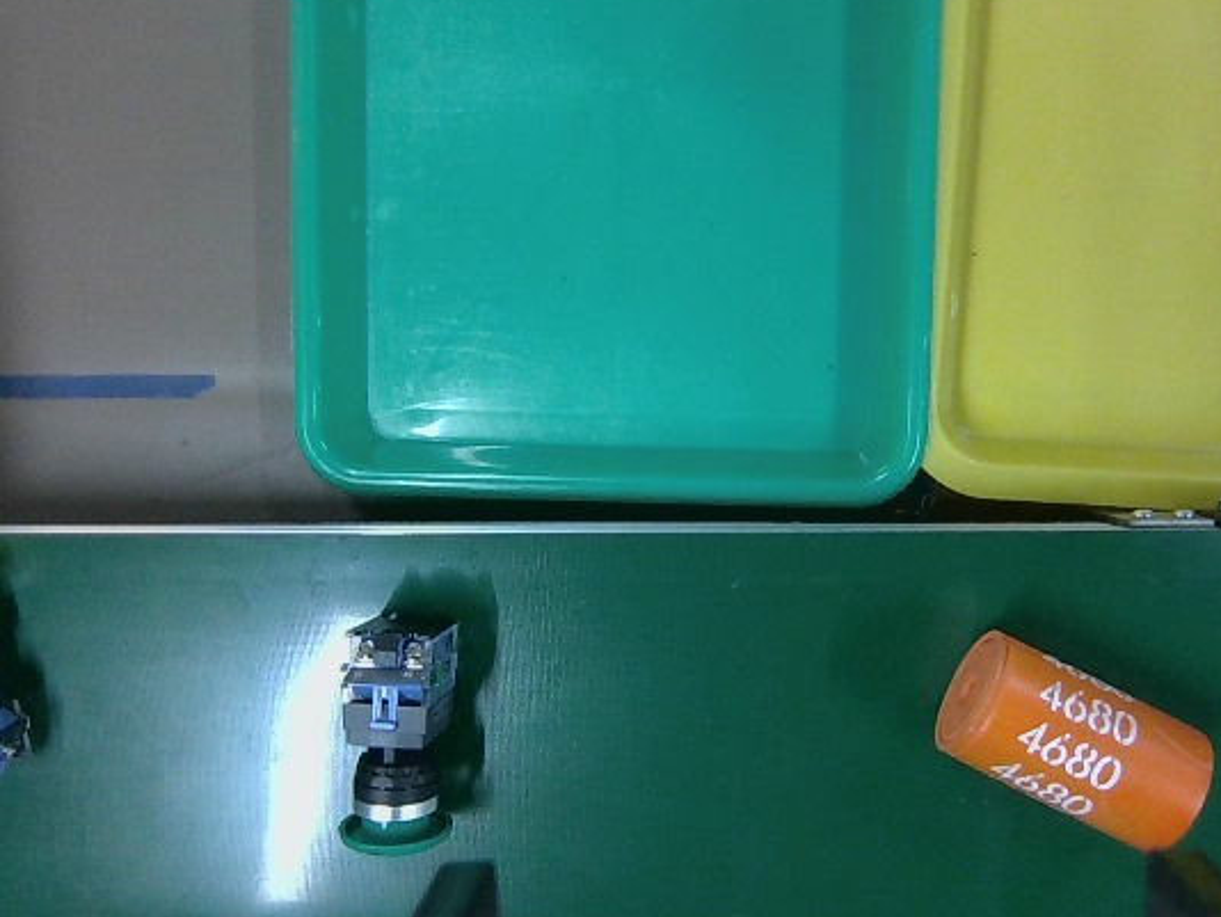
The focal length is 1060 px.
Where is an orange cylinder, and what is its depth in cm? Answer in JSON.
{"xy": [1030, 719], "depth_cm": 34.8}
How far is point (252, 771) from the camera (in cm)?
39.1
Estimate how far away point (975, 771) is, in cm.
38.7
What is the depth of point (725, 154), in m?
0.431
